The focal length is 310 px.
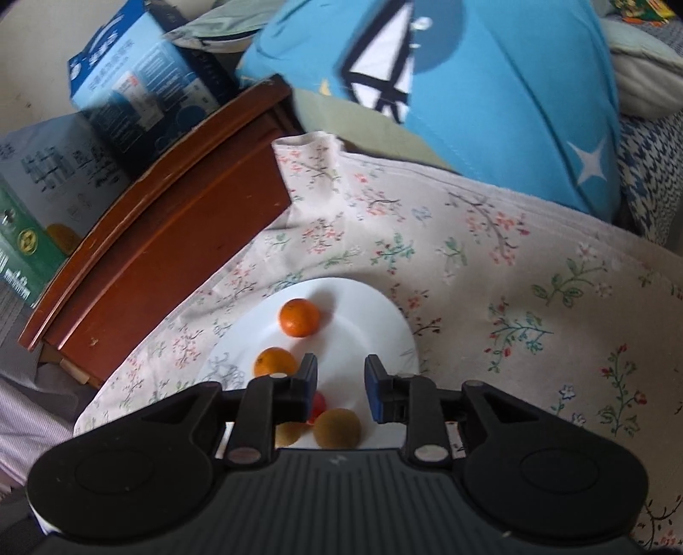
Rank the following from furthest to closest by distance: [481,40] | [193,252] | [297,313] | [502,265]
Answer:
[193,252]
[297,313]
[502,265]
[481,40]

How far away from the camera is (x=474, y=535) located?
35 millimetres

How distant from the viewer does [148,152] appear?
1.525ft

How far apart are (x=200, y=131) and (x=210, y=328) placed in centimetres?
21.1

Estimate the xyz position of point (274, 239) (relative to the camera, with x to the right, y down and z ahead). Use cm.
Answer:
(-7.2, -5.5, 35.9)

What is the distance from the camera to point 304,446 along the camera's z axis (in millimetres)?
193

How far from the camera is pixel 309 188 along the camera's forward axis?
33.3 cm

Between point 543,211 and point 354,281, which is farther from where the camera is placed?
point 354,281

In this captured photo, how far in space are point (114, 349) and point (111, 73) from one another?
45.8 cm

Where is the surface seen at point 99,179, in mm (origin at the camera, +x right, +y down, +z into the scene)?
(-393, -178, 395)

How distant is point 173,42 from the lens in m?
0.31

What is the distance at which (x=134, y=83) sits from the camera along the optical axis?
0.37 metres

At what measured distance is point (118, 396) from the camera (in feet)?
1.15

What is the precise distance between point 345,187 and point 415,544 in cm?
30.2

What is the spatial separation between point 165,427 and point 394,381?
0.07m

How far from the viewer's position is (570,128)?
0.09 metres

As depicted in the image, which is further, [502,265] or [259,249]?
[259,249]
